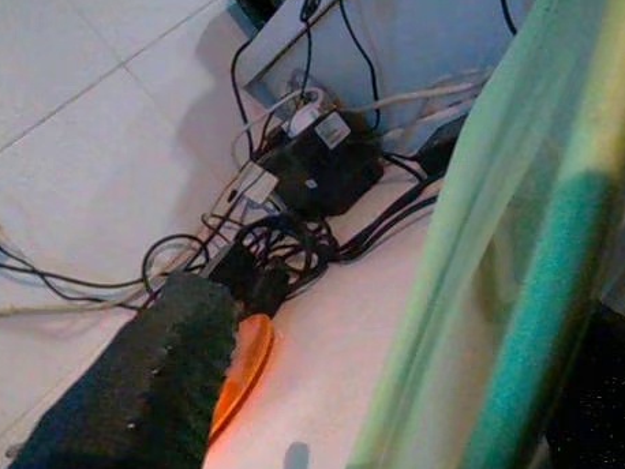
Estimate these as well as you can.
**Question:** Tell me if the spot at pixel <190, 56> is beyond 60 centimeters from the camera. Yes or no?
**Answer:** Yes.

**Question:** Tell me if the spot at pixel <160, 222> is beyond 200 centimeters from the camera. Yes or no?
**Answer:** No.

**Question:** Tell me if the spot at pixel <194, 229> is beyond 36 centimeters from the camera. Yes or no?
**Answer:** Yes.

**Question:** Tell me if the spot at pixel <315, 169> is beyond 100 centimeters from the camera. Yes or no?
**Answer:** No.

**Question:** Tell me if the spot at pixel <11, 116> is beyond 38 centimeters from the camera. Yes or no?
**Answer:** Yes.

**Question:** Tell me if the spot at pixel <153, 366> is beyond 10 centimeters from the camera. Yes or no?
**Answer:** No.

